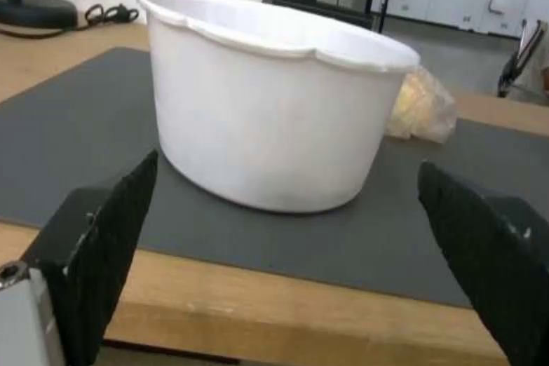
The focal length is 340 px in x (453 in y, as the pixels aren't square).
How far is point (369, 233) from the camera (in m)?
0.259
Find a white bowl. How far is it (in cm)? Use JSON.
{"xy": [275, 96], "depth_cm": 20.7}
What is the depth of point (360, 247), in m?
0.245
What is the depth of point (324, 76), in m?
0.203
